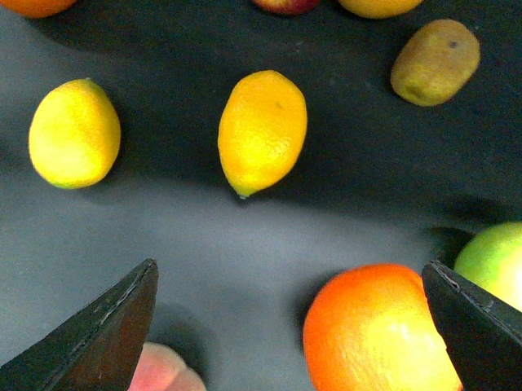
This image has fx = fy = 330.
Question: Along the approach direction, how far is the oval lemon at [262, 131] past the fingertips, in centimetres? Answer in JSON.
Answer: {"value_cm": 12.3}

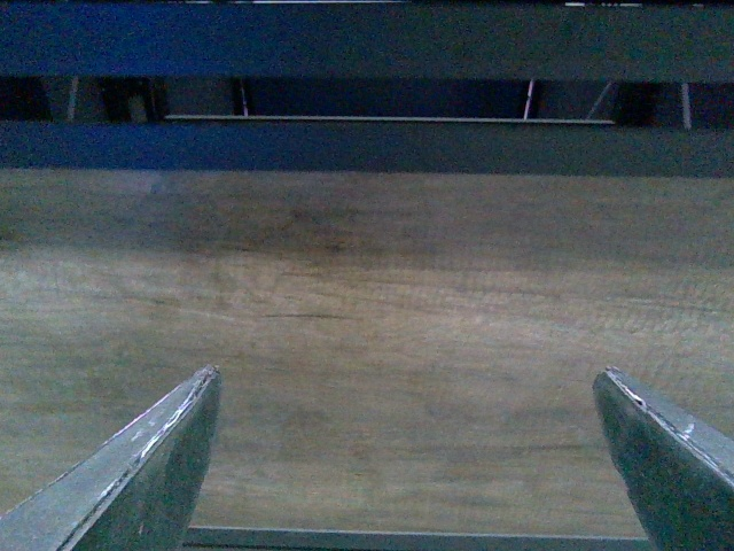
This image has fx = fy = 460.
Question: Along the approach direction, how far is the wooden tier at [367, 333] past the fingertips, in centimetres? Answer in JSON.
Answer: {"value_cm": 18.4}

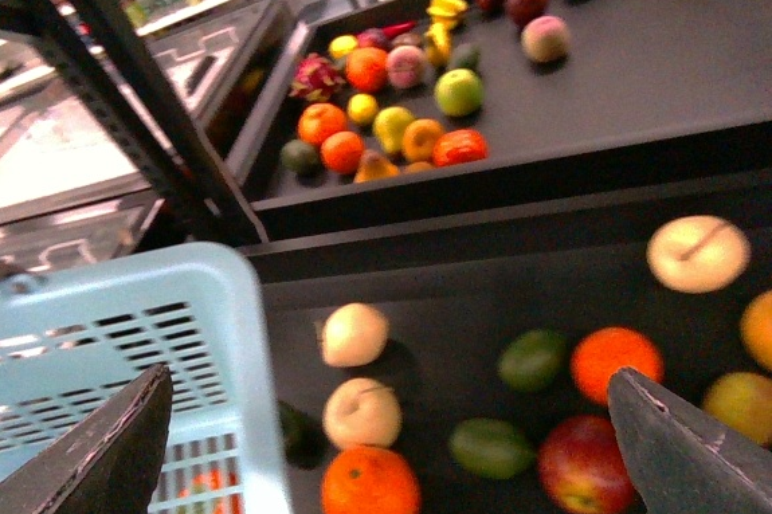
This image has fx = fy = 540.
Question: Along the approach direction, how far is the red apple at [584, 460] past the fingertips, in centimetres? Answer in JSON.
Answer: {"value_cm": 23.4}

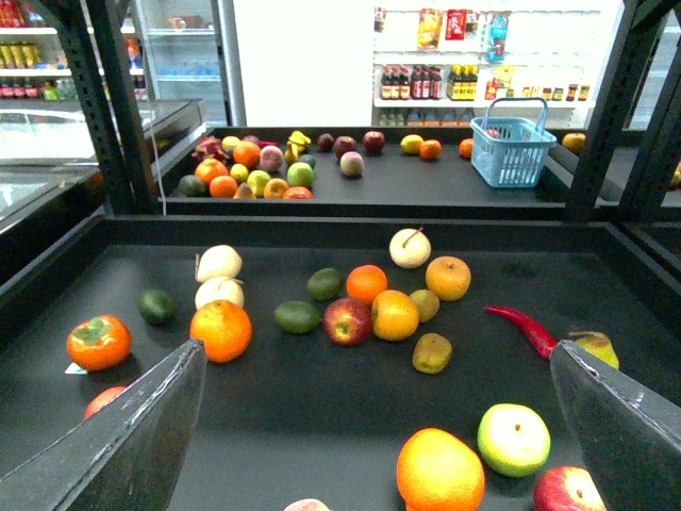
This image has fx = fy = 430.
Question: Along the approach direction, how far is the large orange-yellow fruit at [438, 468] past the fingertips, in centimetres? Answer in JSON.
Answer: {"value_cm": 19.7}

